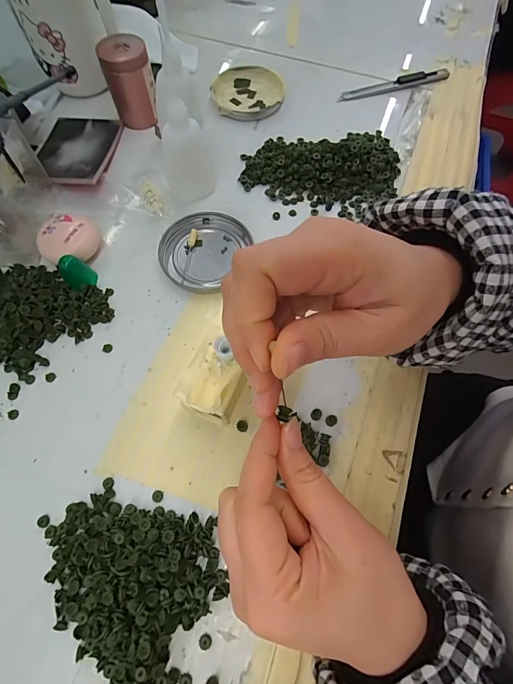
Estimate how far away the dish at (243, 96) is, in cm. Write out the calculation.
Edge pixels: (210, 93), (284, 93)
Real span ≈ 8.2 cm
Span in the image = 284 − 210 = 74 px
Focal length ≈ 350 px
Distance from the camera = focal length × real span ÷ span in the image = 350 × 8.2 ÷ 74 = 38.8 cm
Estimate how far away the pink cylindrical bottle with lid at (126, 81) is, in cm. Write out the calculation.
Edge pixels: (117, 33), (145, 129)
Real span ≈ 9.9 cm
Span in the image = √((145 − 117)² + (129 − 33)²) = 100 px
Distance from the camera = focal length × real span ÷ span in the image = 350 × 9.9 ÷ 100 = 34.6 cm
